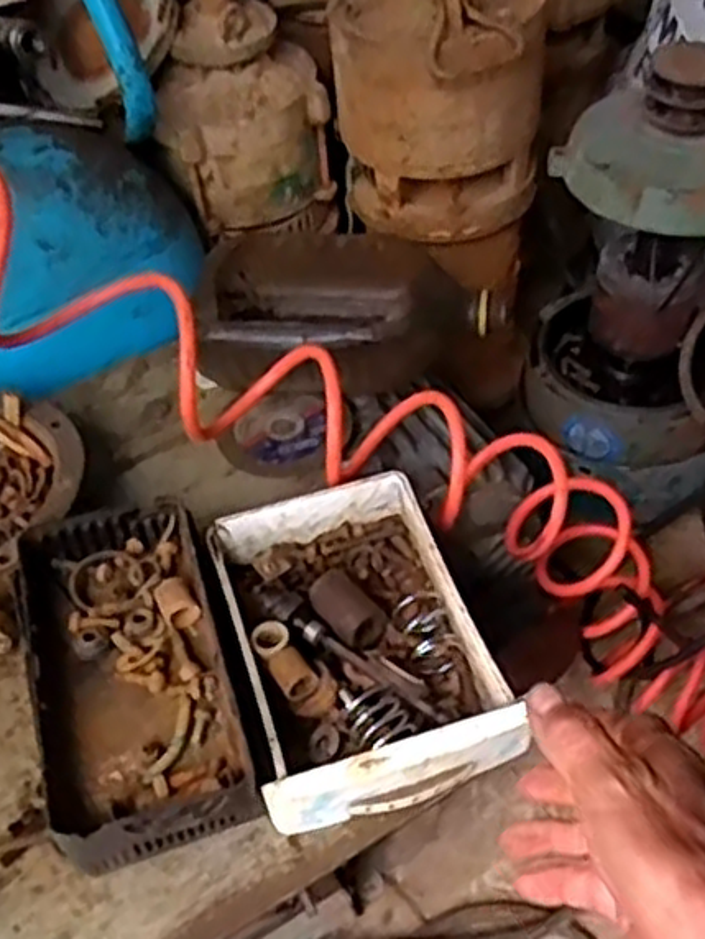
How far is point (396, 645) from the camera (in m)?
0.506
